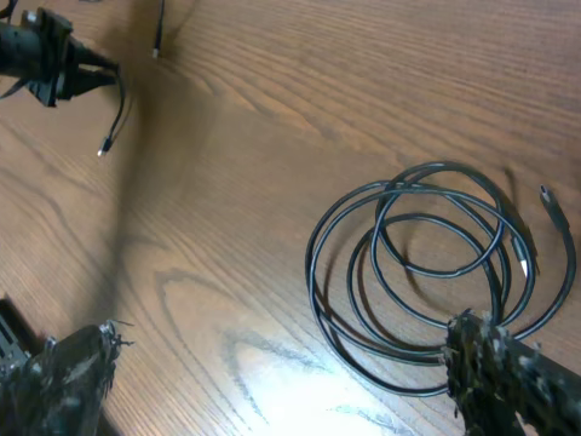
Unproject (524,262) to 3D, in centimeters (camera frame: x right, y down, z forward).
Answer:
(16.7, 3.2, 28.8)

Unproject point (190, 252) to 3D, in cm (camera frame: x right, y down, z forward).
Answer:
(-10.8, 3.7, 42.0)

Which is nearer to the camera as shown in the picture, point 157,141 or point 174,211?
point 174,211

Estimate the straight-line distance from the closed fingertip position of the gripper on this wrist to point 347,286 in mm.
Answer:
240

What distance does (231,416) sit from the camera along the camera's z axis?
354 mm

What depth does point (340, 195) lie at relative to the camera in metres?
0.365

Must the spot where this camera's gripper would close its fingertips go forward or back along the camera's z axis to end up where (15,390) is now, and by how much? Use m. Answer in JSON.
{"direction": "back", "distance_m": 0.032}

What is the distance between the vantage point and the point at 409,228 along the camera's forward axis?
1.090ft

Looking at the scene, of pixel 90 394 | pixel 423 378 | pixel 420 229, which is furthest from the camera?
pixel 420 229

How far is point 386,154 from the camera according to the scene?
0.357 metres

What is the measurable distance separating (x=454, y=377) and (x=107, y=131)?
21.76 inches

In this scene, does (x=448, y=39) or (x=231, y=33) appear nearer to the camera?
(x=448, y=39)

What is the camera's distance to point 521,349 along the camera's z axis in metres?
0.076

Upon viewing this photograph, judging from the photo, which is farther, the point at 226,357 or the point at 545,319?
the point at 226,357

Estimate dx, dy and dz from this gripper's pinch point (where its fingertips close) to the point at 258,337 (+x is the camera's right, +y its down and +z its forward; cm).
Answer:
(-2.4, 7.6, 26.8)

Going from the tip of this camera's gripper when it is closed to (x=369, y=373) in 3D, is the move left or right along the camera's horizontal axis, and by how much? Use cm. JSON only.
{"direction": "right", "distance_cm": 6.8}

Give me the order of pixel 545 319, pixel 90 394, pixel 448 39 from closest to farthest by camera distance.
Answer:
pixel 90 394 < pixel 545 319 < pixel 448 39

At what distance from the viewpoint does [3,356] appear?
1.545ft

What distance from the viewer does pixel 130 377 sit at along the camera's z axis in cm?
41.2

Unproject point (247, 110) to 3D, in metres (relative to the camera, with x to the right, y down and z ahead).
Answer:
(-0.048, -0.120, 0.437)

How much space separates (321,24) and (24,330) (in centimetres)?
53.1

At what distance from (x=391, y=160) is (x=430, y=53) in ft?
0.350

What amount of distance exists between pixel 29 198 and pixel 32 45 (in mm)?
253

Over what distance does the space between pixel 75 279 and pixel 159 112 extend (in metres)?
0.240

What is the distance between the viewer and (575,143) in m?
0.299

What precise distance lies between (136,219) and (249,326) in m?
0.204

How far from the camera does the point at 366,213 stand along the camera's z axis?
1.150 feet
